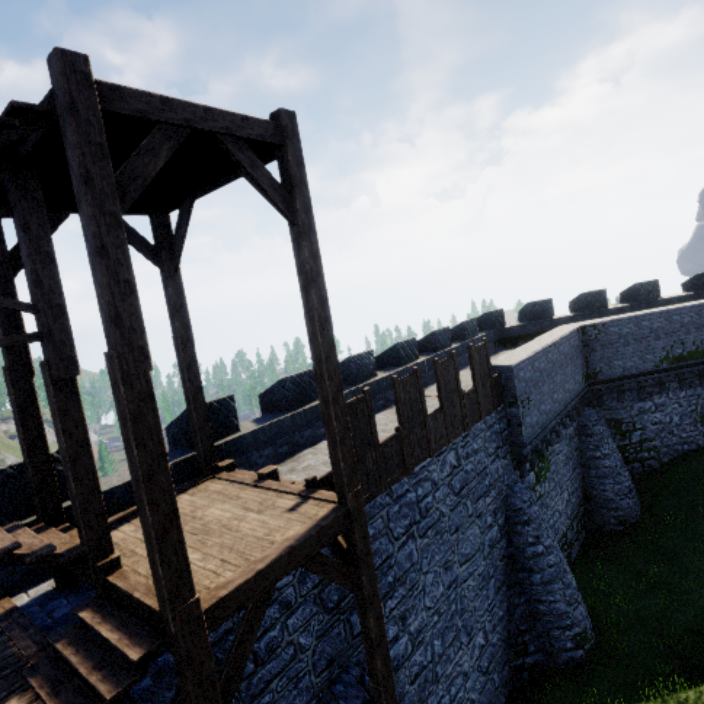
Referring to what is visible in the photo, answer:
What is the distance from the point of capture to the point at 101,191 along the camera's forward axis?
4.56m

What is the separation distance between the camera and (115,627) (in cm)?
555

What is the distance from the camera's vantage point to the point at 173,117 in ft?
17.3

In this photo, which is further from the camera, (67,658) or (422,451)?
(422,451)

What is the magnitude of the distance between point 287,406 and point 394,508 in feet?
14.3

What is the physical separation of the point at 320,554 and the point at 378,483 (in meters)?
3.11

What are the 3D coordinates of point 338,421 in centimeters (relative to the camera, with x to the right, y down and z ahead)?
(-22, 105, 712)

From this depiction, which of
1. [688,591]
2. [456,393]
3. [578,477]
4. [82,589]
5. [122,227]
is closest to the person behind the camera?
[122,227]

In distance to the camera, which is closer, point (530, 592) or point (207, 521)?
point (207, 521)

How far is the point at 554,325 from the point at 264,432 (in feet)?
60.7

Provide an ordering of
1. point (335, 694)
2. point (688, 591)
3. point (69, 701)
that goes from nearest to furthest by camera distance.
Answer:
point (69, 701) < point (335, 694) < point (688, 591)

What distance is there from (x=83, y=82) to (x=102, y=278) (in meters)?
1.97

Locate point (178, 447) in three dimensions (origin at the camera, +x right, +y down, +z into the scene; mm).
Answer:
(-4215, 2297, 11176)

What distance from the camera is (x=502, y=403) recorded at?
1490 cm

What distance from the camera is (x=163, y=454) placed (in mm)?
4940

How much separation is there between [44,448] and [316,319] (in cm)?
494

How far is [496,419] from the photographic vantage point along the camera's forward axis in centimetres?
1455

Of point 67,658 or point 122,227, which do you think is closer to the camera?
point 122,227

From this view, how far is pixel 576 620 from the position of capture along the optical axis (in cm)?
1426

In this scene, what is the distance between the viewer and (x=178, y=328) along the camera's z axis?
9344 millimetres

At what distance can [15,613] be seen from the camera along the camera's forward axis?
6.98 meters

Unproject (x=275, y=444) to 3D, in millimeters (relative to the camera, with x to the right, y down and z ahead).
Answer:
(-2024, 2419, 12237)

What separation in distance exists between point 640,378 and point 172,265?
2065cm
